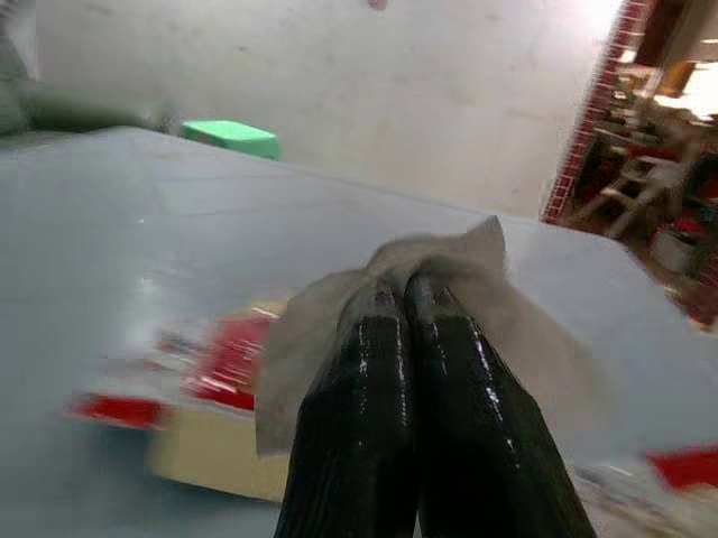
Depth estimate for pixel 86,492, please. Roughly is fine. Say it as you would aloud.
seven inches
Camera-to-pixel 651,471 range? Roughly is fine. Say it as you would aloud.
ten inches
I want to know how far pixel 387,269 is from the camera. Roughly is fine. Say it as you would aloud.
four inches
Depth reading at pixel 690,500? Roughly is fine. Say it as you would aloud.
nine inches
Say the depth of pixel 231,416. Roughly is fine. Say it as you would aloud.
eight inches
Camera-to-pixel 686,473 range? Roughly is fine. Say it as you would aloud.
ten inches
